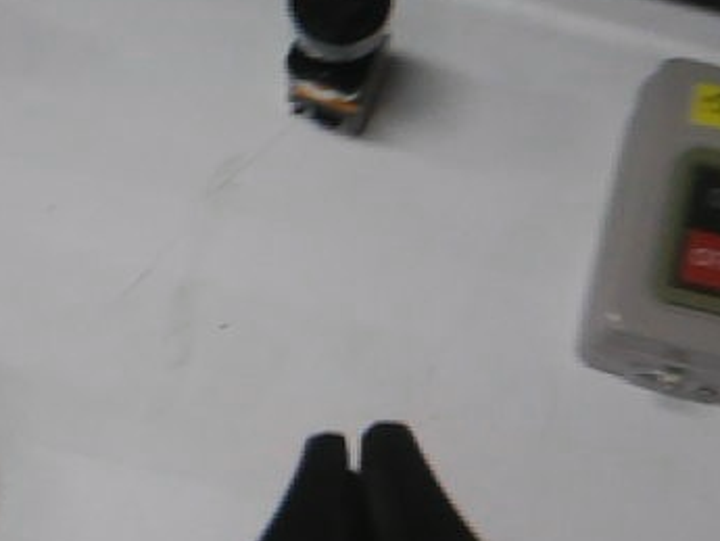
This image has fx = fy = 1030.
Point 420,521 is how far from point 606,201 (metres)? A rough figure will do.
0.31 meters
Point 15,151 is how far from point 130,151 (metres)? A rough figure will do.
0.04 meters
Point 286,201 is how far from point 34,186 (metres)? A rough figure will do.
0.09 meters
What is the distance between the camera and point 130,151 (metres)? A rough figure will do.
0.38 meters
How far does the camera sit from point 286,201 (metres)? A rough figure will do.
0.38 meters
Estimate how far from the lens point 606,201 is. [metres] A rough figure will do.
0.38 meters
Tell me the distance between the camera and point 420,521. [metres] A rough figure will do.
0.09 meters
